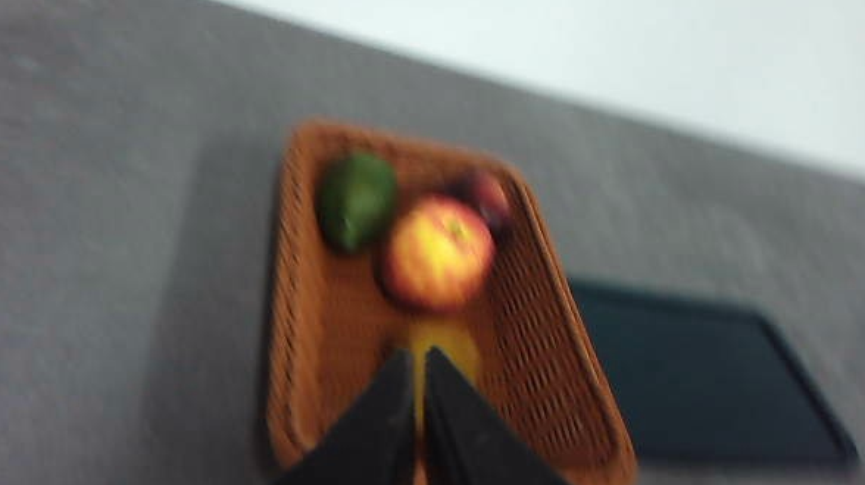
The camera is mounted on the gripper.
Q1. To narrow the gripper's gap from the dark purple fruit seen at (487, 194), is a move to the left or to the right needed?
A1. Right.

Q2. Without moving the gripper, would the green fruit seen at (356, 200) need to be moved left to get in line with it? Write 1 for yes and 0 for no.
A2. 0

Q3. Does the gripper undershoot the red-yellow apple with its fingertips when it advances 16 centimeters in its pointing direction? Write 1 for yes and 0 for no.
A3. 1

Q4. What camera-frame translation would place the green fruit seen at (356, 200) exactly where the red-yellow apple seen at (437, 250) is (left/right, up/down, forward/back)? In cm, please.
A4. 5.3 centimeters right, then 3.2 centimeters down, then 3.2 centimeters back.

